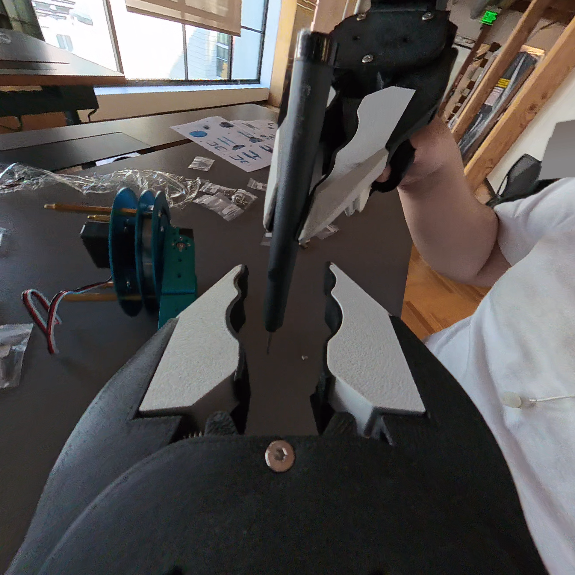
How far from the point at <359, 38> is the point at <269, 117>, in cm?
94.0

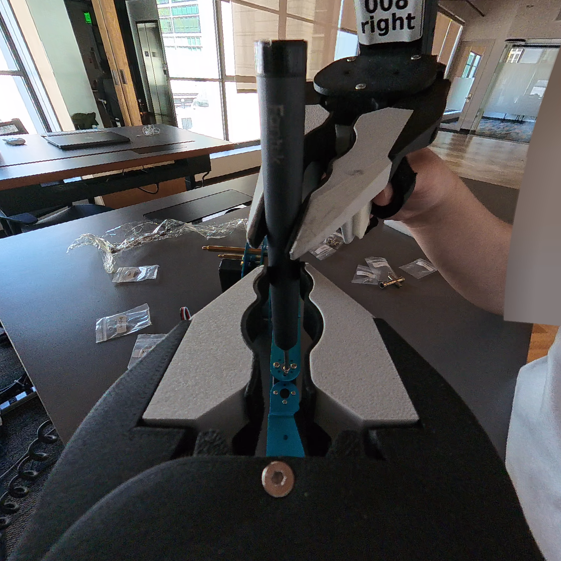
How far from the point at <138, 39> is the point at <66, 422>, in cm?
330.3

